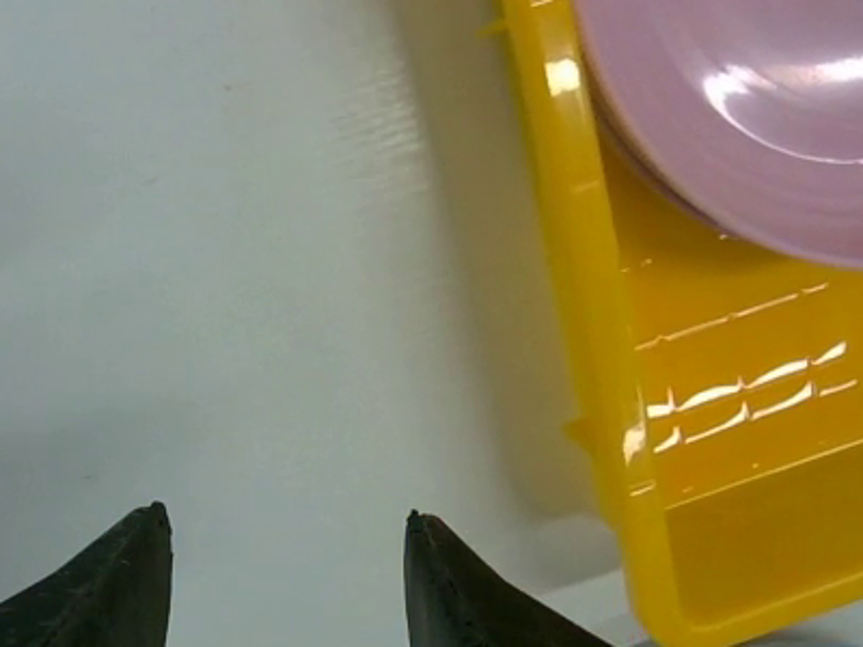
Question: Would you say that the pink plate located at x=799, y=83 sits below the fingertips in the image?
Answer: No.

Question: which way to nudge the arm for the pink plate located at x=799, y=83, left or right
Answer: Right.

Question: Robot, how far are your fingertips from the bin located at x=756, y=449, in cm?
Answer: 21.6 centimeters.

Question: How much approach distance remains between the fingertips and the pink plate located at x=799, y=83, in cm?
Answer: 14.0 centimeters.

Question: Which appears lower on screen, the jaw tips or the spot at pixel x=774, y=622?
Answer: The spot at pixel x=774, y=622.

